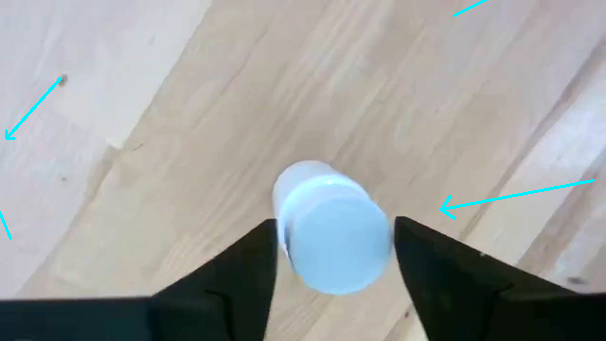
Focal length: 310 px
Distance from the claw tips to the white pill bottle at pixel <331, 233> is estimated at 0.013 meters.
